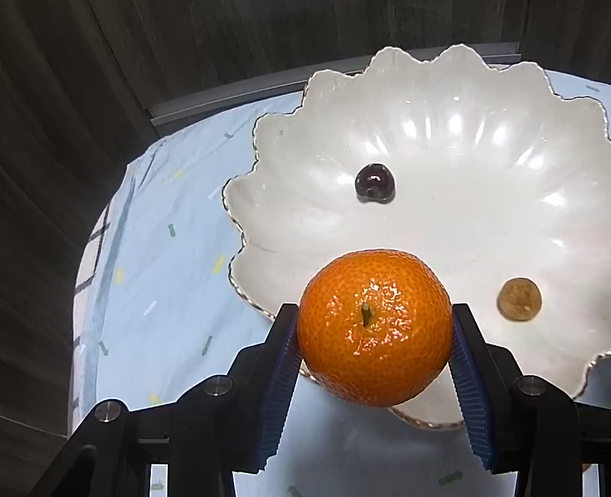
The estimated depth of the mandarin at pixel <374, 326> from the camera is 0.094 m.
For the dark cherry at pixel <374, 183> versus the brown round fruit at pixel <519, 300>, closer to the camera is the brown round fruit.
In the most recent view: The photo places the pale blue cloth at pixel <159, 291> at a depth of 0.295 m.
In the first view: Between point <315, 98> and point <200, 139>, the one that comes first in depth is point <315, 98>.
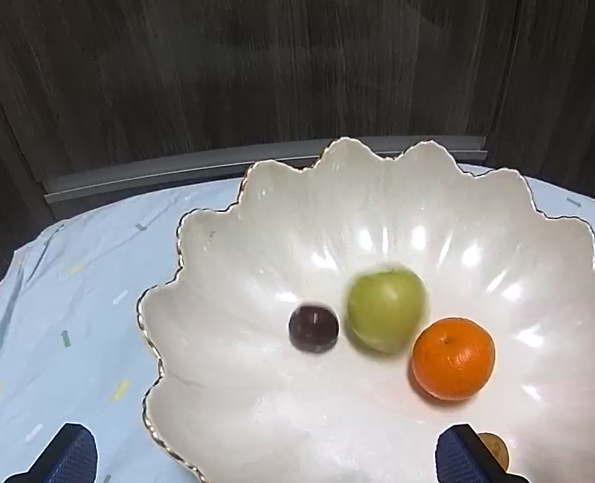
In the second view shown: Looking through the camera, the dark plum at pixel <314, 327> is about 0.259 m away.
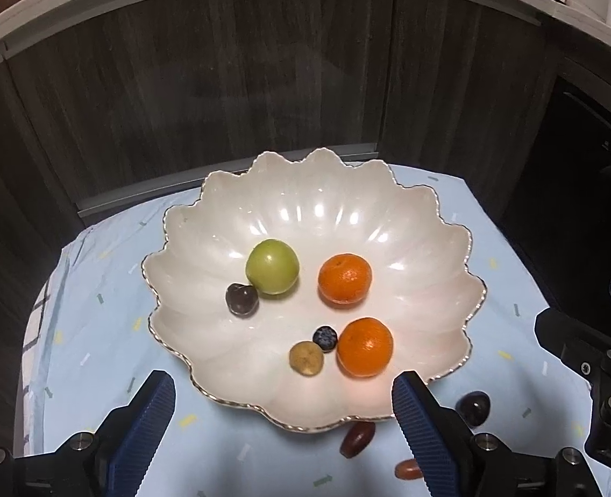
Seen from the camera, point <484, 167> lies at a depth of 0.716 m.
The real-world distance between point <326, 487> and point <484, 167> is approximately 0.771 m.
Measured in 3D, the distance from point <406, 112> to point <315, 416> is 0.553 m.
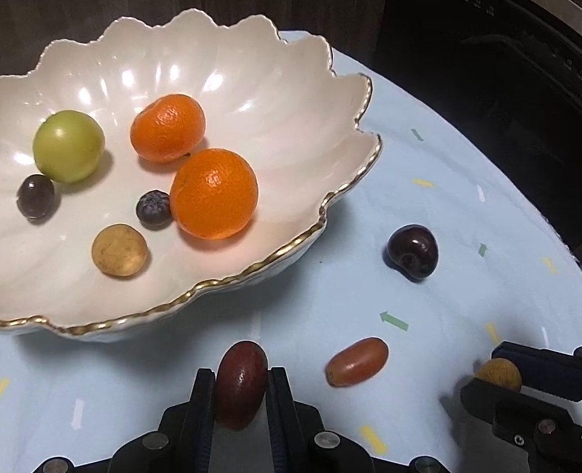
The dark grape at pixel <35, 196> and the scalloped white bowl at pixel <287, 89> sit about 0.183 m from each other.
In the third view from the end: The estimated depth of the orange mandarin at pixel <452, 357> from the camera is 0.223 m.
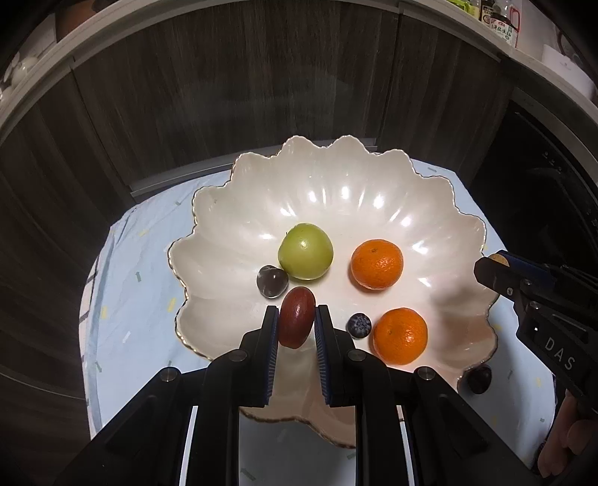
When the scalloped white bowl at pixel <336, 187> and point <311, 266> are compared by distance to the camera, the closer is point <311, 266>.
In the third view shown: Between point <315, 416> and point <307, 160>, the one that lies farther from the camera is point <307, 160>.
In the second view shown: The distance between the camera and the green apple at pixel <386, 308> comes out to 0.237 m.
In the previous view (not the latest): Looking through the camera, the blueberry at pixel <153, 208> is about 0.164 m away.
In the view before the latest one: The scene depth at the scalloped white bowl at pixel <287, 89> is 0.227 m.
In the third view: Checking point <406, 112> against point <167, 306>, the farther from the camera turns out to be point <406, 112>.
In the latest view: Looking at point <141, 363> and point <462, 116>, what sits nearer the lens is point <141, 363>.
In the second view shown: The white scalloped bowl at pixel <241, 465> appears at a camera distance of 0.198 m.
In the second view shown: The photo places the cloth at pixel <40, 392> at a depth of 0.245 m.
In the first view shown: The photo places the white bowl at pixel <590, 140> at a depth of 0.224 m.
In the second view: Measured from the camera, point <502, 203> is 0.294 m away.
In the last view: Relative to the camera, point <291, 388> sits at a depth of 0.142 m.
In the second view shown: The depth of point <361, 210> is 0.310 m.
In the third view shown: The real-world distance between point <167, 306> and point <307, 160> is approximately 0.216 m.
